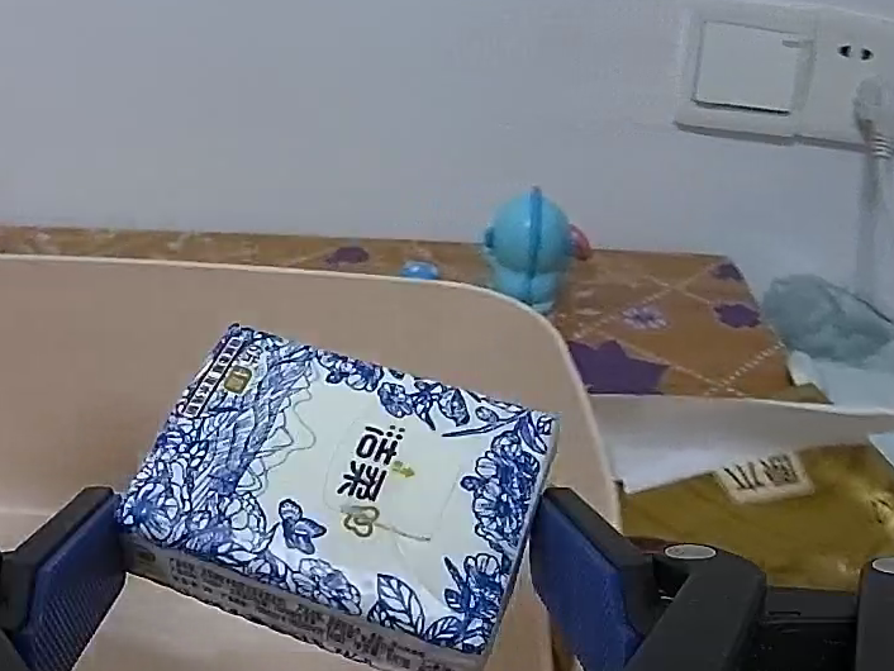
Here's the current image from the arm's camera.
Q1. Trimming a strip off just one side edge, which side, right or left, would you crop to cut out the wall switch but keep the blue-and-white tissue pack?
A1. right

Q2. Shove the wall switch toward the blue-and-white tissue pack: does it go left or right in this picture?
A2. left

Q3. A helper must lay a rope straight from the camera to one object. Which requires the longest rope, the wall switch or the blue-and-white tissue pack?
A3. the wall switch

